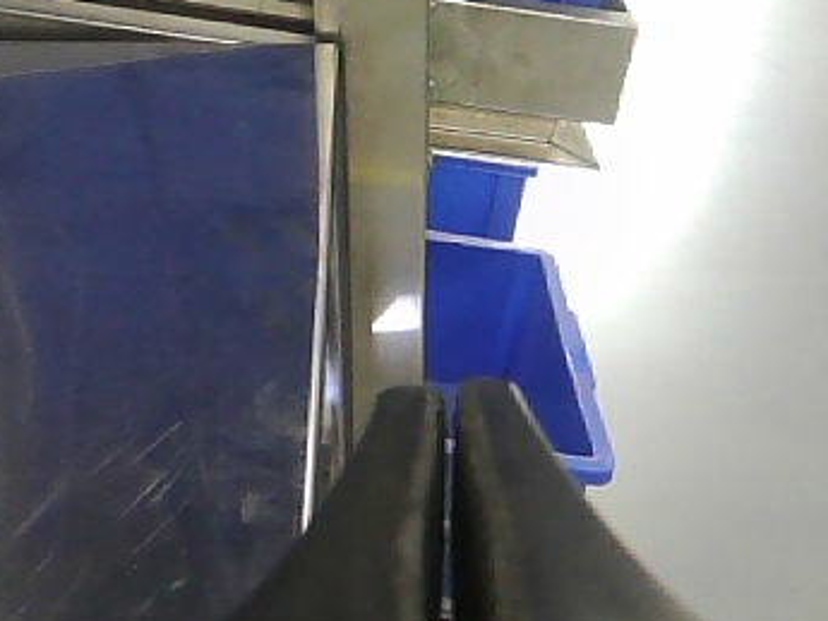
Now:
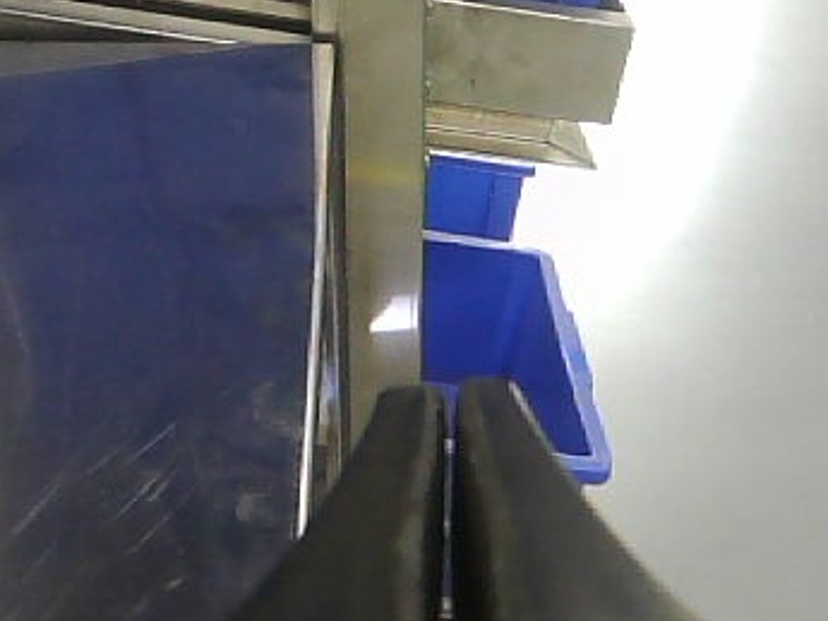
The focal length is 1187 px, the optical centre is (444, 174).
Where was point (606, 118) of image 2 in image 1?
[609, 118]
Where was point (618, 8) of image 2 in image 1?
[620, 8]
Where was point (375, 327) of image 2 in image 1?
[377, 327]
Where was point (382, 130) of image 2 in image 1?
[385, 130]
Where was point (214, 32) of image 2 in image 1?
[218, 32]
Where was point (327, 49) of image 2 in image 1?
[330, 48]
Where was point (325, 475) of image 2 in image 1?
[328, 476]
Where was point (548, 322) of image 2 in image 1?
[550, 322]
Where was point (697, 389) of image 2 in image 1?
[699, 389]
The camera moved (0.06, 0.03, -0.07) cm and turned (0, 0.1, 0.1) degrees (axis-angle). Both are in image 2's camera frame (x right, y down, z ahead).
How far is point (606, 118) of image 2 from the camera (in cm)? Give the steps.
Same point in image 1: (609, 118)
Lens distortion: small
Corrected for the turn = (609, 118) rotated by (0, -0.1, -0.1) degrees = (607, 118)
Shift in x = 607 - 606 = 1 px, too small to triangulate
Depth: about 75.5 cm
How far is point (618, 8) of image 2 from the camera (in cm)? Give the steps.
Same point in image 1: (620, 8)
Lens distortion: small
Corrected for the turn = (620, 8) rotated by (0, -0.1, -0.1) degrees = (618, 8)
Shift in x = 618 - 618 = 0 px, too small to triangulate
Depth: about 76.3 cm
